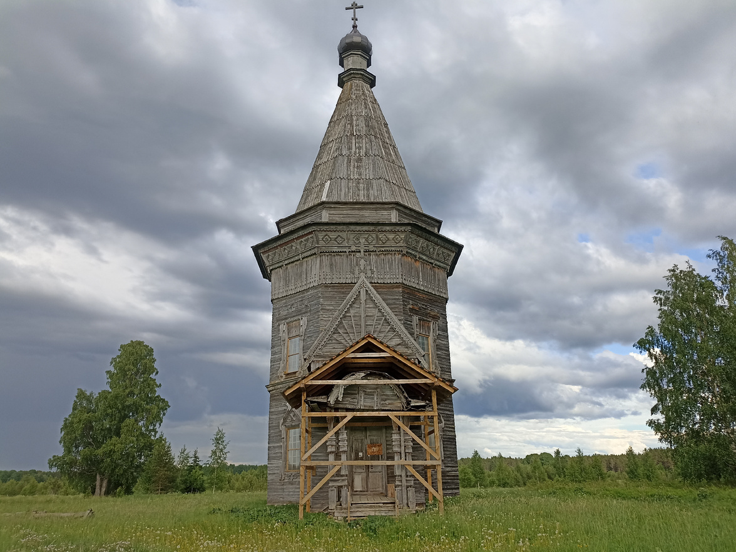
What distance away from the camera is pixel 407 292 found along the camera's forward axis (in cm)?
2006

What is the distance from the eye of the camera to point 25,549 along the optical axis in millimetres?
9029

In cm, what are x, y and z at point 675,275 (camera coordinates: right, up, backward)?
(1783, 5, -2699)

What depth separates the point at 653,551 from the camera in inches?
322

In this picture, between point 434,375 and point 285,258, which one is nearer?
point 434,375

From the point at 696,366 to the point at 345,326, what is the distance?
63.3 ft

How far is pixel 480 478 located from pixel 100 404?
1403 inches

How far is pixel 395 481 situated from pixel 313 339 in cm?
688

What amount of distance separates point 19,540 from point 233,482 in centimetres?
4190

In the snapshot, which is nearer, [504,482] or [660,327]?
[660,327]

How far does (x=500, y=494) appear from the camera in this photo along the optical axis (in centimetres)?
2648

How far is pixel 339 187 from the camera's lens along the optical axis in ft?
73.5

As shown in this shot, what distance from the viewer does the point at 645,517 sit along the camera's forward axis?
11.6m

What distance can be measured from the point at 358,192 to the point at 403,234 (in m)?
3.49

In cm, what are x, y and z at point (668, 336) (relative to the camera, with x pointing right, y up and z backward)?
(1657, -333, -2565)

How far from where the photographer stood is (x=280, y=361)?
66.8 feet

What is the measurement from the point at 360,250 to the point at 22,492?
169 ft

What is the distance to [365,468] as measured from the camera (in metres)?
15.2

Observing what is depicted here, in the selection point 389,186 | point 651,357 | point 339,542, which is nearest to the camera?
point 339,542

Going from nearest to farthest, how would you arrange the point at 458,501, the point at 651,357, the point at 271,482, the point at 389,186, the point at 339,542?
the point at 339,542 → the point at 458,501 → the point at 271,482 → the point at 389,186 → the point at 651,357

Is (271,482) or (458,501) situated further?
(271,482)

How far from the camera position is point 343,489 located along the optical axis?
12953mm

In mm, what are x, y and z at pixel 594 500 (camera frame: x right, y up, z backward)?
(8338, -8273, -17191)
